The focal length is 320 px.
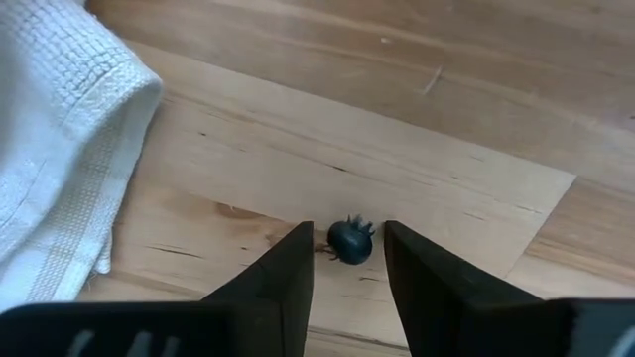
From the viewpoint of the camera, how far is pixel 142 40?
88mm

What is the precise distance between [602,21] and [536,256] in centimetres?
7.4

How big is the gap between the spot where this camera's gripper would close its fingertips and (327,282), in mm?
25

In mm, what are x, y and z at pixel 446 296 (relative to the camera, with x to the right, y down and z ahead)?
(24, 23, 63)

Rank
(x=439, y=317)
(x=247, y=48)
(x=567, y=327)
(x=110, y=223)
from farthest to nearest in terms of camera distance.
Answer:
(x=110, y=223) > (x=247, y=48) > (x=439, y=317) > (x=567, y=327)

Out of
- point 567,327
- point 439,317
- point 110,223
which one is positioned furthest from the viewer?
point 110,223

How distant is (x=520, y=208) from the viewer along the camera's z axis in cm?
10.4

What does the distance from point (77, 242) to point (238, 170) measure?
0.210 ft

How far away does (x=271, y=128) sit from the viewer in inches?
3.81

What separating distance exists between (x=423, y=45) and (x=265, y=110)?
1.85 inches

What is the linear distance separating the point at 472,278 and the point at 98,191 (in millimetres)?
111

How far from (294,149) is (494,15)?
0.210ft

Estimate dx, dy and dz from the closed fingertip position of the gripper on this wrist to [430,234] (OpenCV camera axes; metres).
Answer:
(0.026, 0.000, 0.001)

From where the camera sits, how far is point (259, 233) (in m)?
0.114

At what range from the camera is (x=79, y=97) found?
0.240ft

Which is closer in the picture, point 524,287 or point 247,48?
point 247,48

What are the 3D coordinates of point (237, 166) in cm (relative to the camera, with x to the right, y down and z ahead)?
(-2.8, -0.4, 10.3)

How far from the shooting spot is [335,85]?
9.0 cm

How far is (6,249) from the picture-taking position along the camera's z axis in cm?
10.3

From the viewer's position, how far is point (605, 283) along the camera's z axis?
11.5cm

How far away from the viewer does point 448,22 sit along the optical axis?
0.082 m

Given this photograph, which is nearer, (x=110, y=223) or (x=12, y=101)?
(x=12, y=101)

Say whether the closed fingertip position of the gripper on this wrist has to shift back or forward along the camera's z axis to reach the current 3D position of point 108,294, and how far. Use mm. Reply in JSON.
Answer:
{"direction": "forward", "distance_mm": 23}

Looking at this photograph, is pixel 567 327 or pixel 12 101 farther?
pixel 12 101

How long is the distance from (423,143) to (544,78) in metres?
0.036

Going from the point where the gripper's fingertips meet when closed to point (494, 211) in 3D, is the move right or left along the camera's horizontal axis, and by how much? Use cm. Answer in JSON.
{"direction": "right", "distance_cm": 4.5}

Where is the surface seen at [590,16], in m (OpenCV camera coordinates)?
(0.067, -0.041, 0.080)
